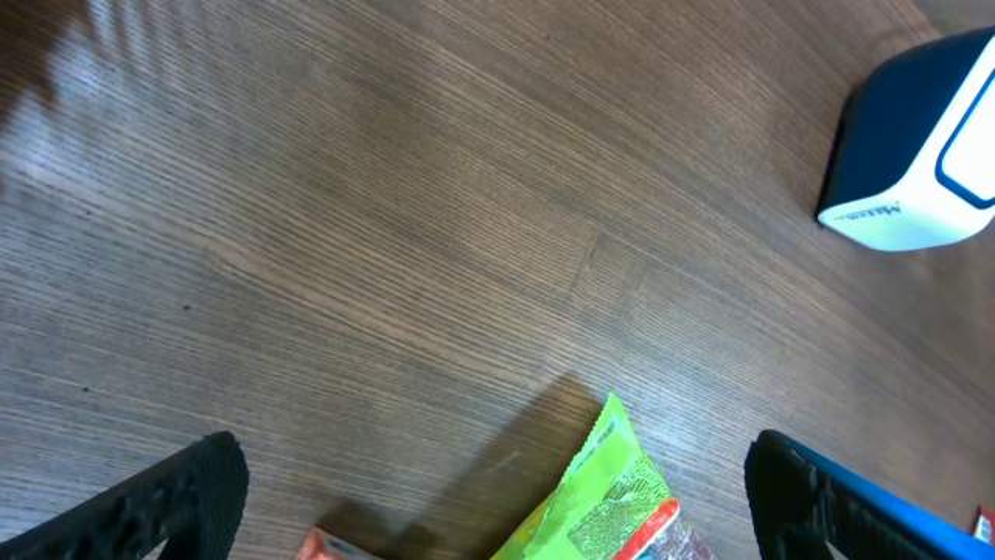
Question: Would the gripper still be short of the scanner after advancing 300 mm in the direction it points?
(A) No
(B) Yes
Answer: (A)

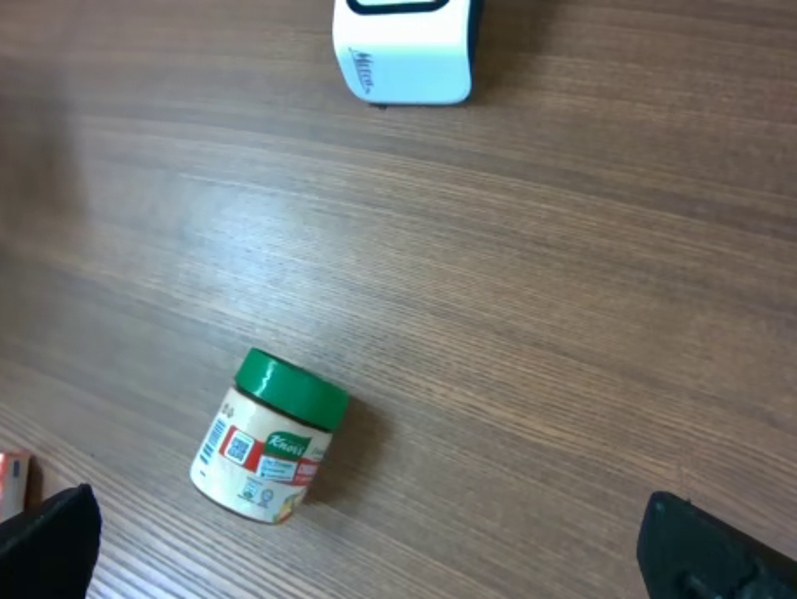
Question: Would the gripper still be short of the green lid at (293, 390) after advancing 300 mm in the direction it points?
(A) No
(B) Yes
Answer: (A)

